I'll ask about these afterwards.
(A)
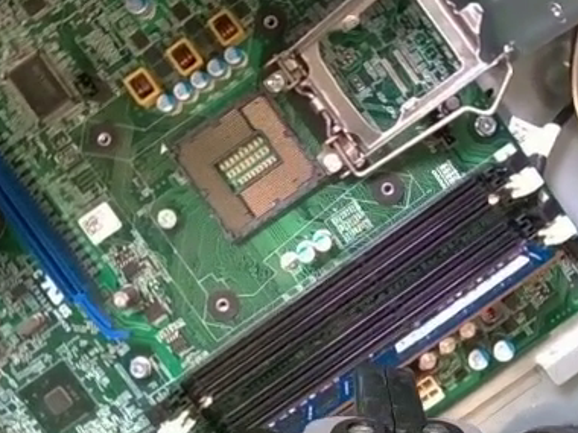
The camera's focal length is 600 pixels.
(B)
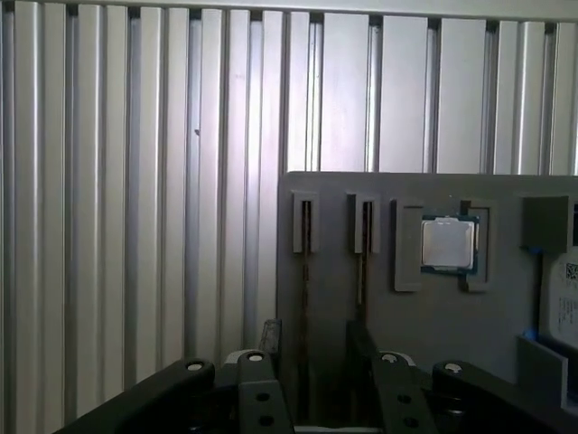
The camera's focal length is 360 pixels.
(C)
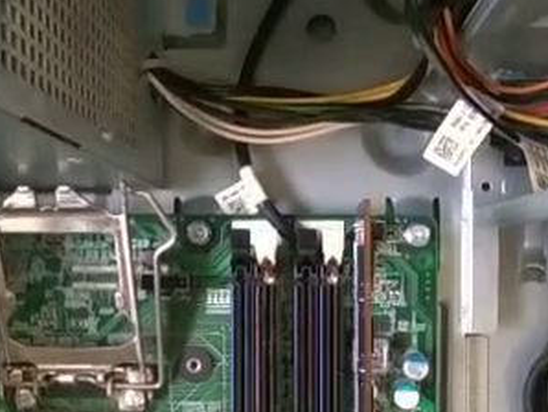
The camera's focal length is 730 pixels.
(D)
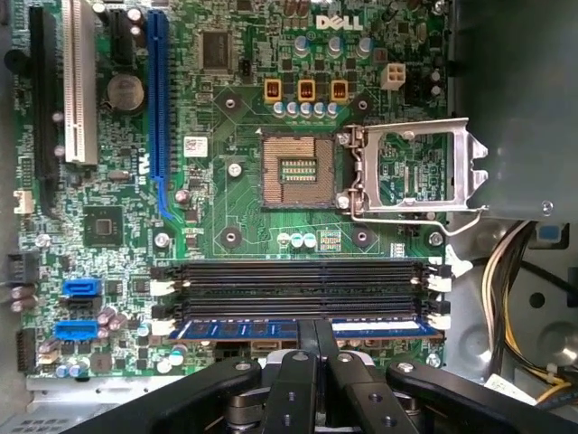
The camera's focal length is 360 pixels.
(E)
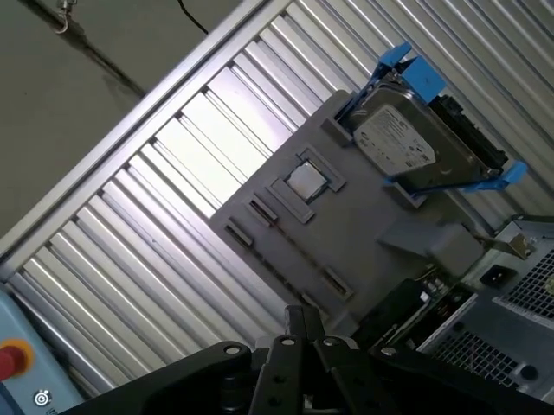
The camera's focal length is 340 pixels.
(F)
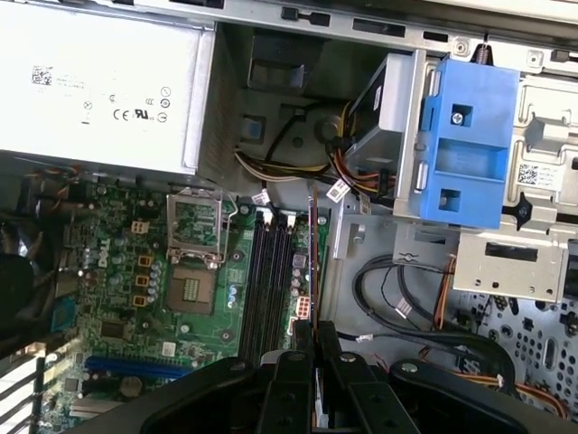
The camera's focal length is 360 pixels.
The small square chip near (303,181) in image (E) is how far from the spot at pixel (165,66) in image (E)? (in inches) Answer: 34.3
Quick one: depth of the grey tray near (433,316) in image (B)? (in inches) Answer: 9.2
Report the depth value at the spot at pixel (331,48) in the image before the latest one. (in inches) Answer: 14.6
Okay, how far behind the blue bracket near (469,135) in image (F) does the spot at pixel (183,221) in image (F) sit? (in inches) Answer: 5.9
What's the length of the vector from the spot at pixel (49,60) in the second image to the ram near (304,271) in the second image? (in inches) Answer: 8.4
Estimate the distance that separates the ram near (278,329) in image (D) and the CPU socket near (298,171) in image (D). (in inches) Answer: 3.4
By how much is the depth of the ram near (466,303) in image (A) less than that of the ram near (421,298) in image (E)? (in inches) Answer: 4.0
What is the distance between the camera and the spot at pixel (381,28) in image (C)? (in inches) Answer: 10.0
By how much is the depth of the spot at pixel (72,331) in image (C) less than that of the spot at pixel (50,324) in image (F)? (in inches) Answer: 1.5
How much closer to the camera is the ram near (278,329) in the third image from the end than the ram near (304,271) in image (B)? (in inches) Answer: 1.6
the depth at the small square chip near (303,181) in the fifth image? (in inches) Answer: 14.1
